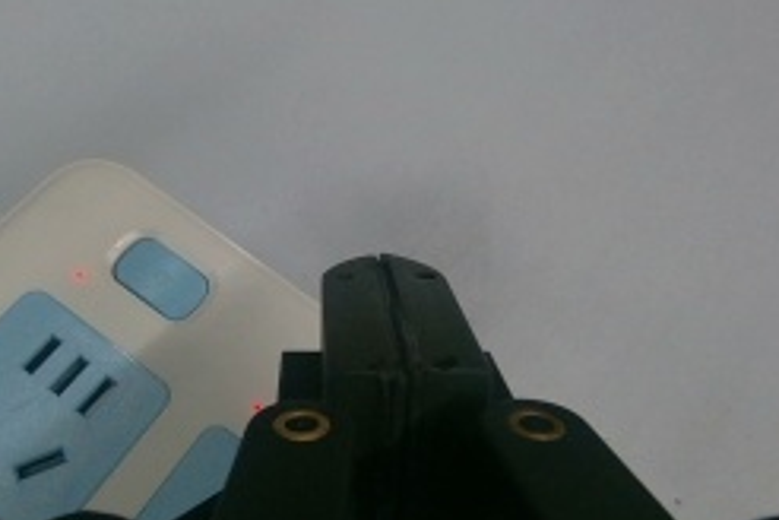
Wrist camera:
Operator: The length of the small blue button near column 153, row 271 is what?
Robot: 1.8 centimeters
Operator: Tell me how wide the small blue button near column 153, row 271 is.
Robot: 1.0 centimeters
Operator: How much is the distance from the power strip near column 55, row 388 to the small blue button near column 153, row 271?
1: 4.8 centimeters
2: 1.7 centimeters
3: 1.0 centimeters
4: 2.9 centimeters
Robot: 4: 2.9 centimeters
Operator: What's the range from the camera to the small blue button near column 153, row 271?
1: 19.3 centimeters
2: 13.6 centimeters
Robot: 2: 13.6 centimeters
